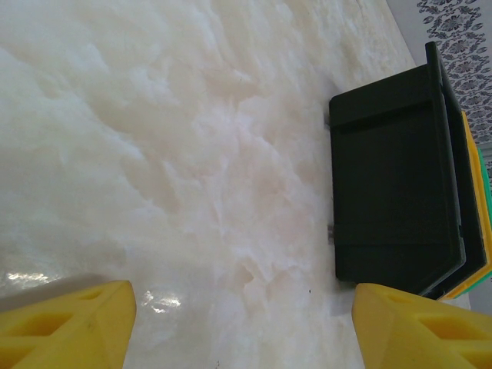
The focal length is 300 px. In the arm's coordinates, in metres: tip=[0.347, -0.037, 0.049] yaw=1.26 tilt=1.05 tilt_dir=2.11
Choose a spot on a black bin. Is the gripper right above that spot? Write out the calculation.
Black bin: at (392, 177)
Going straight down, the gripper lands at: (171, 290)
Offset right in the picture ≈ 0.136 m
Offset up in the picture ≈ 0.068 m
Picture right, in the arm's axes = (cos(yaw), sin(yaw)) = (cos(1.26), sin(1.26)) = (0.306, 0.952)
Picture up, in the arm's axes = (-sin(yaw), cos(yaw)) = (-0.952, 0.306)
Move = offset right × picture right + offset up × picture up = 0.136 × (0.306, 0.952) + 0.068 × (-0.952, 0.306) = (-0.023, 0.150) m
Target = tip + move = (0.347, -0.037) + (-0.023, 0.150) = (0.324, 0.113) m
Length of the move = √((-0.023)² + 0.150²) = 0.152 m
Lined up (within 0.02 m)? 0.152 ≥ 0.02, so no
